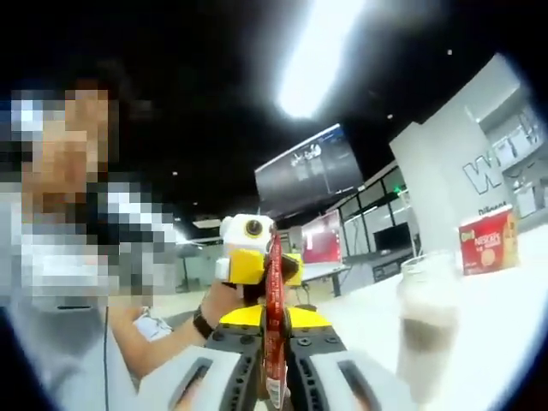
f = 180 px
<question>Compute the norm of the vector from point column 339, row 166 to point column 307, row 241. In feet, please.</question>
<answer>1.4</answer>
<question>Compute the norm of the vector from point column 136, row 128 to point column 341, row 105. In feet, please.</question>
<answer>8.5</answer>
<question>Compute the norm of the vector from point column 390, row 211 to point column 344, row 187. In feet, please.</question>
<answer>11.4</answer>
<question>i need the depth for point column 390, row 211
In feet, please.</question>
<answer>11.2</answer>
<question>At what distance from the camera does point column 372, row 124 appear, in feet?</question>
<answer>6.9</answer>
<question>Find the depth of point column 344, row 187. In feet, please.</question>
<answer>2.4</answer>
